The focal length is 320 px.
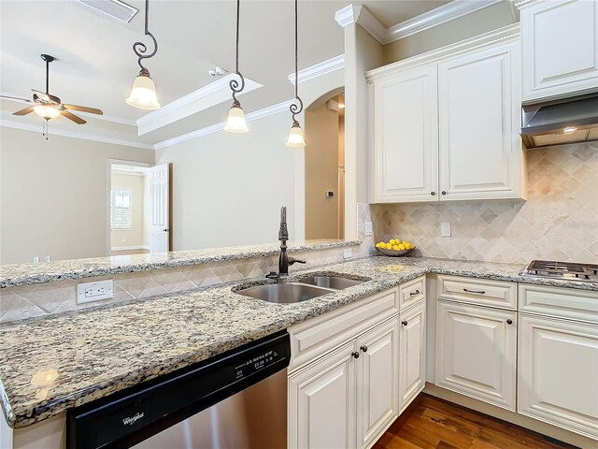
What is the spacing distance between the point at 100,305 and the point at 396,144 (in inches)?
87.3

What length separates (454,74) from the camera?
7.34 ft

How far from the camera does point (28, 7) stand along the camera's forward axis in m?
2.60

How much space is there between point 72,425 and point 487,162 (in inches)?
95.2

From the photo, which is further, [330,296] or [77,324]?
[330,296]

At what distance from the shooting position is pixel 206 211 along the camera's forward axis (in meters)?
5.60

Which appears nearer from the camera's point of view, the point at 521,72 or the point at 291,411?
the point at 291,411

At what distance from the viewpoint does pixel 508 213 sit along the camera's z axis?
233cm

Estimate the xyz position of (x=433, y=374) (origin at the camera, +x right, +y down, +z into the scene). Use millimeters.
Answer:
(912, 1020, 2152)

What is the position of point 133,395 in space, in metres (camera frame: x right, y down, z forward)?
(-0.37, 0.38, 0.70)

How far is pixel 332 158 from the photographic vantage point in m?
3.98

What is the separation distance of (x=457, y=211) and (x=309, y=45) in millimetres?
1936

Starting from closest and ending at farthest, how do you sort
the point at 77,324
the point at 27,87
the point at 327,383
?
1. the point at 77,324
2. the point at 327,383
3. the point at 27,87

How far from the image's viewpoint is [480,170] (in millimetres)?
2150

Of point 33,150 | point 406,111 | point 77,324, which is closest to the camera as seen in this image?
point 77,324

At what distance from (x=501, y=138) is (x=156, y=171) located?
6115mm

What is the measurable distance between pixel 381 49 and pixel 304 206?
1.71 metres

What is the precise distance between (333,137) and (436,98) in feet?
5.86

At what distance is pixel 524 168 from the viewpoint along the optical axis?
2.10m

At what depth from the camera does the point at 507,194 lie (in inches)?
81.2

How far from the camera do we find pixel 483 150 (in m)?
2.14

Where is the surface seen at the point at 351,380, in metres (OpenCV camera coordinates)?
(0.24, 0.69, 1.41)

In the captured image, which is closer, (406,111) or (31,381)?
(31,381)
